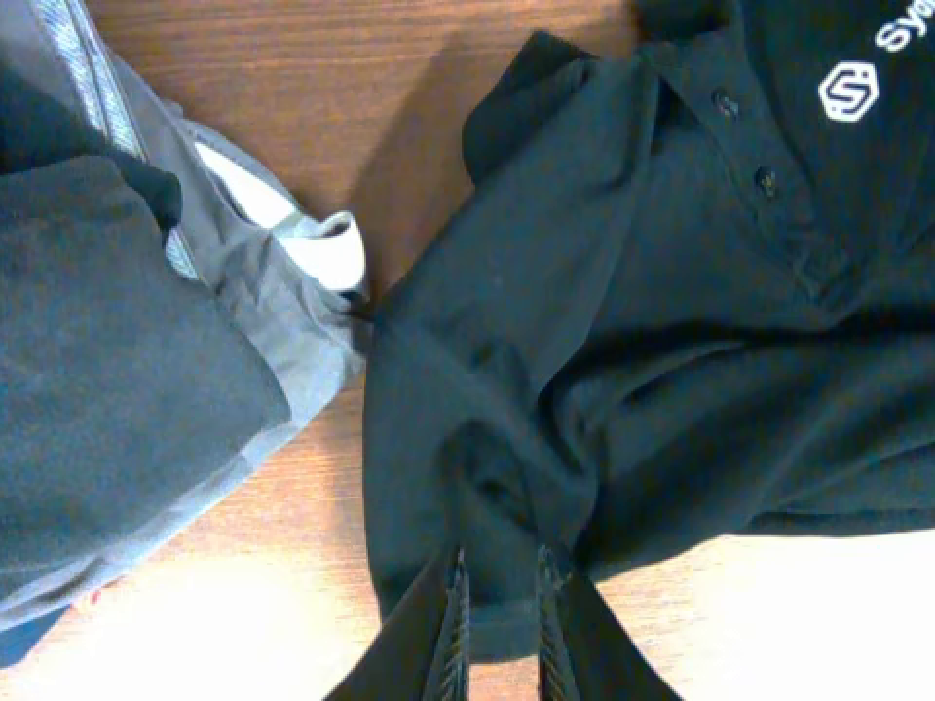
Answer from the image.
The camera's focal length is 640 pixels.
[request] Does the end effector need a leftward or rightward shift to align with the tiny white logo at (850, 86)?
[reply] right
[request] Does the end effector need a leftward or rightward shift to align with the black fabric at (754, 320)?
[reply] right
[request] Based on the hand-eye camera, up or down to aim at the tiny white logo at (850, 86)?
[reply] up
[request] How far must the arm move sideways so the gripper is aligned with the grey garment at (293, 318)? Report lengths in millimeters.
[reply] left 88 mm
